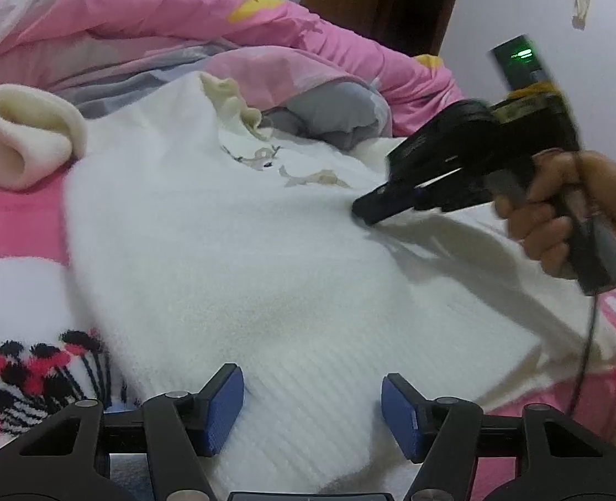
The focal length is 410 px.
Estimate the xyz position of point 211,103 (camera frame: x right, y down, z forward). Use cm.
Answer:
(-13.3, -20.7, 54.4)

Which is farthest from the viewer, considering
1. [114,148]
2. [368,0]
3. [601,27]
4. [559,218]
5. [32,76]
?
[368,0]

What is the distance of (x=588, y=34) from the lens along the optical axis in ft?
4.21

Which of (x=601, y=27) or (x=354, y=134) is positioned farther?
(x=601, y=27)

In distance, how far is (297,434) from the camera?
139 millimetres

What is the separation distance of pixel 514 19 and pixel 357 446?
2168 millimetres

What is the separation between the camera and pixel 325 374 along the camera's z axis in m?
0.17

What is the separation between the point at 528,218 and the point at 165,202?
9.54 inches

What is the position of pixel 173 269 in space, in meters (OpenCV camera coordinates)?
(-0.066, 0.009, 0.196)

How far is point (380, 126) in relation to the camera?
664mm

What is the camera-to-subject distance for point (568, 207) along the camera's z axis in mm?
229

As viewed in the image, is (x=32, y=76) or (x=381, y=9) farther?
(x=381, y=9)

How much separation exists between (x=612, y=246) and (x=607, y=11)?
1.76 meters

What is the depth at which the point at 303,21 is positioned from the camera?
68.0 centimetres

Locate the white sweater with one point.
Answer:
[254,250]

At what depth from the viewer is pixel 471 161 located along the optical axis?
274 mm

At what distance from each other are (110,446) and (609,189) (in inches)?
11.47

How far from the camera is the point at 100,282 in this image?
16.0 cm
